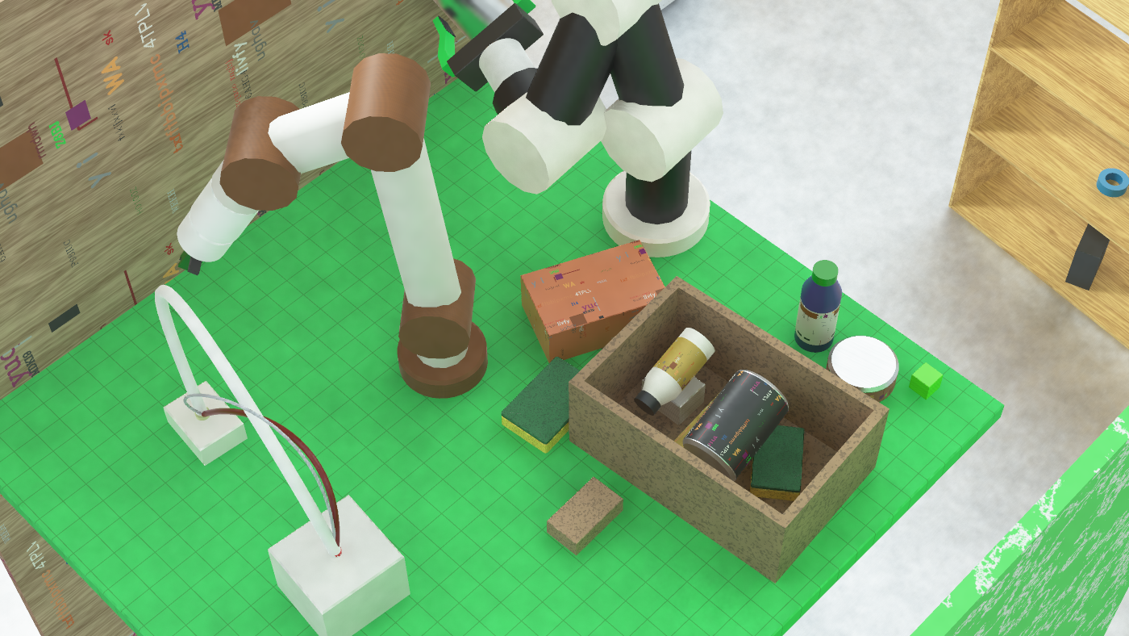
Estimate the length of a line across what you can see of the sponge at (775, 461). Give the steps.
Physical size ~ 5.7 cm
Endpoints: (752, 460), (802, 464)
Size in pixels = sqrt((802 - 752)**2 + (464 - 460)**2) = 50 px
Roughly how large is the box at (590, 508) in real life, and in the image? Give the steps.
Physical size ~ 8.6 cm
Endpoints: (558, 541), (611, 489)
Size in pixels = sqrt((611 - 558)**2 + (541 - 489)**2) = 74 px
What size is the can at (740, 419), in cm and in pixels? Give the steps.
Physical size ~ 11.5 cm
Endpoints: (707, 462), (769, 382)
Size in pixels = sqrt((769 - 707)**2 + (462 - 382)**2) = 101 px
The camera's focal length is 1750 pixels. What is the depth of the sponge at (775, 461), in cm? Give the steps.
Depth = focal length * physical size / size in pixels = 1750 * 5.7 / 50 = 199.5 cm
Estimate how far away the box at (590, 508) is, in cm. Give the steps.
Depth = focal length * physical size / size in pixels = 1750 * 8.6 / 74 = 203.4 cm
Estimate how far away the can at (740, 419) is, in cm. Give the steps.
Depth = focal length * physical size / size in pixels = 1750 * 11.5 / 101 = 199.3 cm
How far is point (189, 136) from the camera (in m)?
2.10
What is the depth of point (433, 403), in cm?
211.5
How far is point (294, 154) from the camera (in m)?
1.82
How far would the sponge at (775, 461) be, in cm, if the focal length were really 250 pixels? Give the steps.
Depth = focal length * physical size / size in pixels = 250 * 5.7 / 50 = 28.5 cm
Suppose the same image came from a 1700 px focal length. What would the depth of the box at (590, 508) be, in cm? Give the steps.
Depth = focal length * physical size / size in pixels = 1700 * 8.6 / 74 = 197.6 cm
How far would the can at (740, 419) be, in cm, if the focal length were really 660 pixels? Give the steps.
Depth = focal length * physical size / size in pixels = 660 * 11.5 / 101 = 75.1 cm
